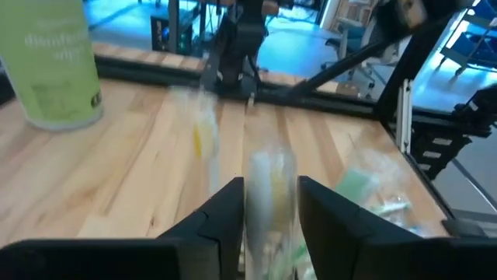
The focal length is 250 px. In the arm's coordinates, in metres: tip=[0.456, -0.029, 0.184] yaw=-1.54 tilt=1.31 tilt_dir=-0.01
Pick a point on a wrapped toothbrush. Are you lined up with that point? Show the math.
Wrapped toothbrush: at (271, 175)
Where the gripper would land if it went straight down: (273, 186)
Error right in the image ≈ -0.004 m
Error up in the image ≈ -0.006 m, ignoring height (the point only appears above the landing spot because of the viewpoint)
Image right, in the arm's axes = (cos(yaw), sin(yaw)) = (cos(-1.54), sin(-1.54)) = (0.031, -1.000)
Image up, in the arm's axes = (-sin(yaw), cos(yaw)) = (1.000, 0.031)
Move = error right × image right + error up × image up = -0.004 × (0.031, -1.000) + (-0.006) × (1.000, 0.031) = (-0.006, 0.004) m
New position = tip + move = (0.456, -0.029) + (-0.006, 0.004) = (0.450, -0.025) m
Length of the move = √((-0.006)² + 0.004²) = 0.007 m
Lined up (within 0.02 m)? 0.007 < 0.02, so yes
